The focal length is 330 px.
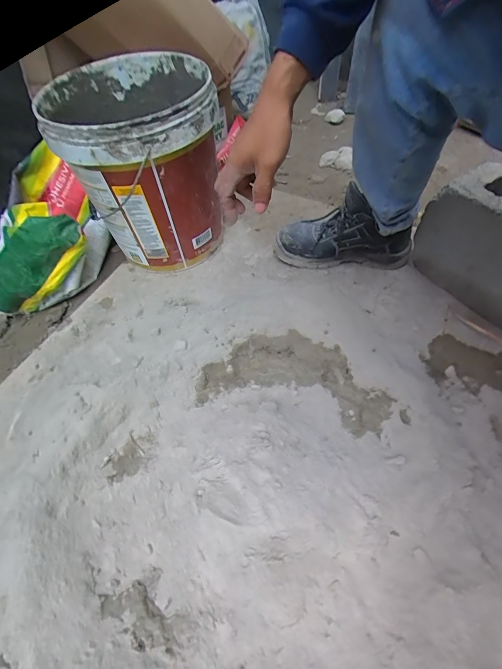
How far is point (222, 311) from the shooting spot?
60.9 centimetres

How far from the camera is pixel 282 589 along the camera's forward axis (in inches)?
15.33

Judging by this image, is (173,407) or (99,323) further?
(99,323)

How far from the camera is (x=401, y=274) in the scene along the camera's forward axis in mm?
714

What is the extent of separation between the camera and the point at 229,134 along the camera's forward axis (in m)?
0.976

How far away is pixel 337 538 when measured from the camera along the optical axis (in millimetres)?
411

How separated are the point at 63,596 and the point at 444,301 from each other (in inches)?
29.71

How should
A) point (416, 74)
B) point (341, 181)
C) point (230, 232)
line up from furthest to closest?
point (341, 181)
point (230, 232)
point (416, 74)

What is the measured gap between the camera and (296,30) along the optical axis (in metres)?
0.341

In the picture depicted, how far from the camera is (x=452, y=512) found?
1.416 feet

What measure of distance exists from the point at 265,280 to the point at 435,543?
52.7 centimetres

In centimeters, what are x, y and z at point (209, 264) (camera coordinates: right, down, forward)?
(-9.5, -16.1, 76.5)

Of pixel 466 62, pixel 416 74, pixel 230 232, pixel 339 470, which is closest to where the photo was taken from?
pixel 466 62

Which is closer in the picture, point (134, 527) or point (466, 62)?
point (466, 62)

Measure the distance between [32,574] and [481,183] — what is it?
854mm

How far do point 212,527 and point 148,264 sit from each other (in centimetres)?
53.8

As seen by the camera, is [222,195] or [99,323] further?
[99,323]

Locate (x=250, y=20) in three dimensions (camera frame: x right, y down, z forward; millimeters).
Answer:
(-1, -937, 997)

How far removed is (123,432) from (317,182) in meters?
0.858

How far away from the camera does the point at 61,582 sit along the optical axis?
403mm

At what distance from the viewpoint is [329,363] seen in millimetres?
574

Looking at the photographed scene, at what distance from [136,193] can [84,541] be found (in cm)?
53.2

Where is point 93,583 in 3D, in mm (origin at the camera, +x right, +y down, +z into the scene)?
(-197, 312, 419)
